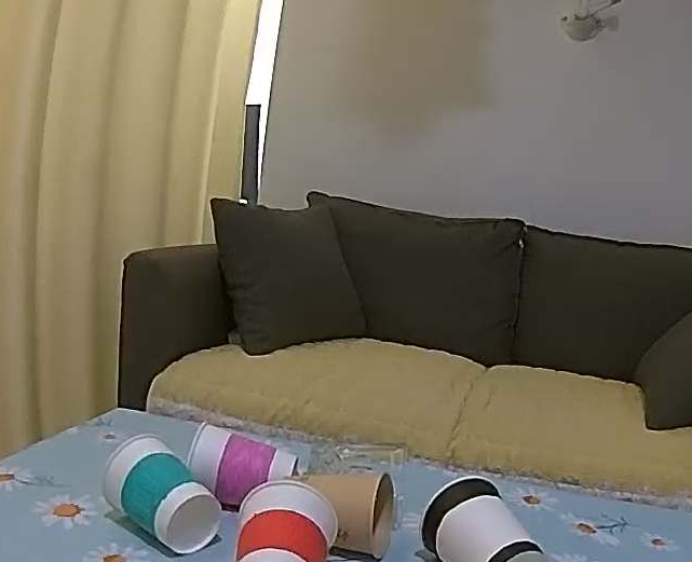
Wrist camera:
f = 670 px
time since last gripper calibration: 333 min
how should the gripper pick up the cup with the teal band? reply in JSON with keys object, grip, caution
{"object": "teal-banded cup", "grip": "close gently across the banded middle", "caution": "use low force so the cup wall doesn't crush, and watch for the cups next to it"}
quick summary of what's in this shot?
Several paper cups, most with colored bands, and a clear container lie on a blue daisy-print tablecloth in front of a dark sofa with a yellow seat cover, with a yellowish curtain to the left.
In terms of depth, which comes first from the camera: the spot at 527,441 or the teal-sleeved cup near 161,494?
teal-sleeved cup near 161,494
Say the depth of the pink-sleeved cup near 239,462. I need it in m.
0.557
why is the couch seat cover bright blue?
It isn't blue, the seat cover is yellow.
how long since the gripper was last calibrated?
333 min
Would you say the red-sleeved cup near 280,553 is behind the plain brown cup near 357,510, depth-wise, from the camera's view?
No.
